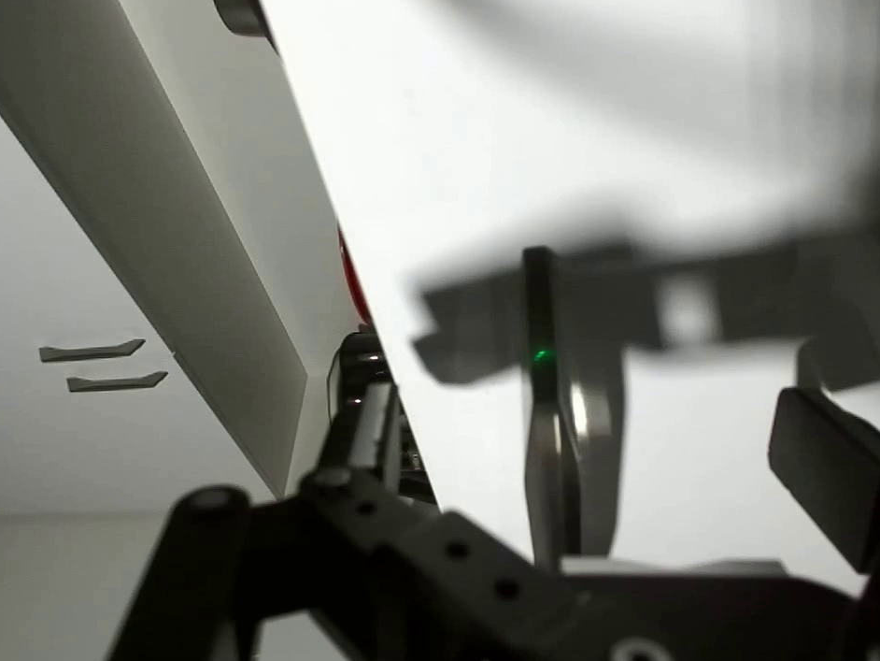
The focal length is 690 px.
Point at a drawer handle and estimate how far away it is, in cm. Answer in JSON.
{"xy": [80, 385], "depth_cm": 109.0}
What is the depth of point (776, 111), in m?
0.123
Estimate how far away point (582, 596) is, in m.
0.082
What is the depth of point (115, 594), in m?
1.395
